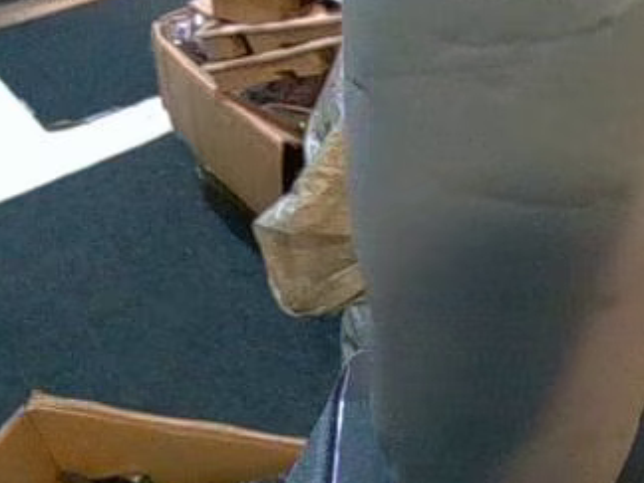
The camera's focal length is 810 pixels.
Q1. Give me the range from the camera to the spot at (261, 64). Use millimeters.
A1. Roughly 1231 mm.

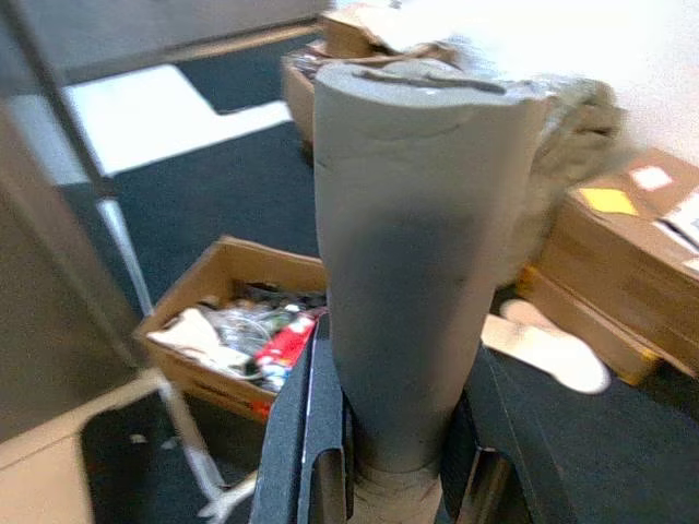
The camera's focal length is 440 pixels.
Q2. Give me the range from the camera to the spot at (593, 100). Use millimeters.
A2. Roughly 922 mm.

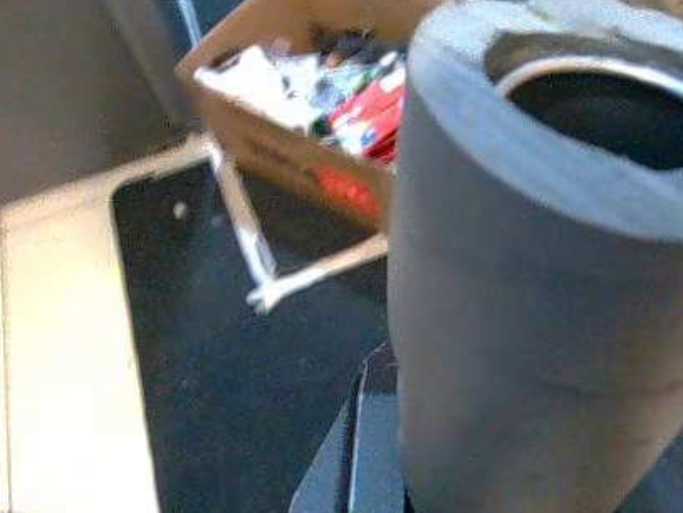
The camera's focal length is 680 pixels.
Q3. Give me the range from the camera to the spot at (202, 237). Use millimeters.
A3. Roughly 1066 mm.

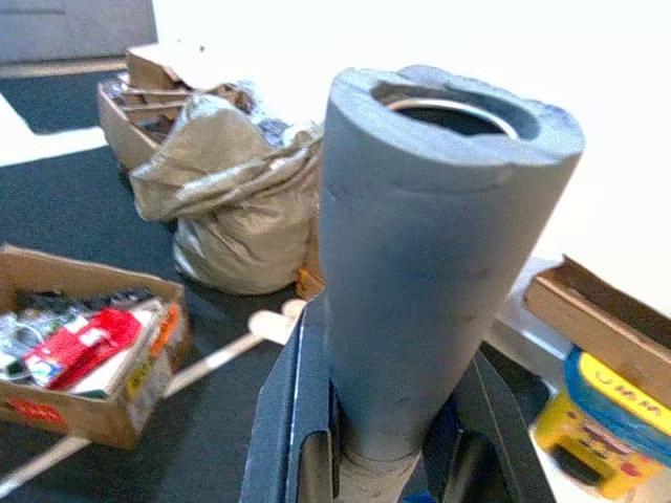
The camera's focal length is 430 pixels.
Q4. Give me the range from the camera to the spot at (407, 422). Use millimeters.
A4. Roughly 70 mm.

